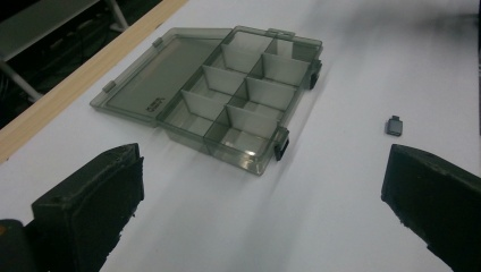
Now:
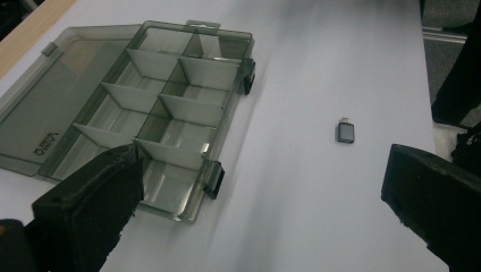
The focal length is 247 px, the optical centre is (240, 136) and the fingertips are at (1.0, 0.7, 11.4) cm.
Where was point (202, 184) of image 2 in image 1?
[275, 142]
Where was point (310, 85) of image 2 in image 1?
[366, 88]
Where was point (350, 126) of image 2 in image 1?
[399, 122]
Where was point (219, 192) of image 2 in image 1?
[283, 155]
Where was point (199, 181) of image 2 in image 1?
[272, 140]
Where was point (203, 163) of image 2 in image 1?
[277, 127]
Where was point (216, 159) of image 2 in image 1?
[286, 128]
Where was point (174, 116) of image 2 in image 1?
[250, 98]
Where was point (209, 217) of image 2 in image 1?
[273, 173]
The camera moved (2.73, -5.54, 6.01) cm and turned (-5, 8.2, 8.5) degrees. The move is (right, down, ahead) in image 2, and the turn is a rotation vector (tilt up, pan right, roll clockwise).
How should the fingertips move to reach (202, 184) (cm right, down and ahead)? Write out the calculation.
Match in image 1: (275, 142)
Lens distortion: small
With the camera's turn undone = (275, 142) rotated by (5, -8.2, -8.5) degrees = (238, 118)
Parallax in y = 118 - 184 = -66 px
Pixels from centre = 118 - 136 = -18 px
Depth = (focal length * move down - pixels from centre * move ahead) / parallax = (247 * (-5.54) - (-18) * 6.01) / (-66) = (-1368.38 - (-108.18)) / (-66) = -1260.2 / (-66) = 19.1 cm
Right of the camera = (x - centre x) * depth / focal length = (202 - 240) * 19.1 / 247 = -2.9 cm
Down from the camera = (y - centre y) * depth / focal length = (184 - 136) * 19.1 / 247 = 3.7 cm
From the fingertips = (right, down, depth) - fingertips = (-2.9, 3.7, 19.1) - (1.0, 0.7, 11.4) = (-3.9, 3.0, 7.7) cm
Between the fingers? no
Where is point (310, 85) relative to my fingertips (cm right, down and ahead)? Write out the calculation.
Match in image 1: (366, 88)
Lens distortion: small
With the camera's turn undone = (366, 88) rotated by (5, -8.2, -8.5) degrees = (317, 54)
Parallax in y = 54 - 85 = -31 px
Pixels from centre = 54 - 136 = -82 px
Depth = (focal length * move down - pixels from centre * move ahead) / parallax = (247 * (-5.54) - (-82) * 6.01) / (-31) = (-1368.38 - (-492.82)) / (-31) = -875.56 / (-31) = 28.2 cm
Right of the camera = (x - centre x) * depth / focal length = (310 - 240) * 28.2 / 247 = 8.0 cm
Down from the camera = (y - centre y) * depth / focal length = (85 - 136) * 28.2 / 247 = -5.8 cm
From the fingertips = (right, down, depth) - fingertips = (8.0, -5.8, 28.2) - (1.0, 0.7, 11.4) = (7.0, -6.5, 16.8) cm
Between the fingers? no
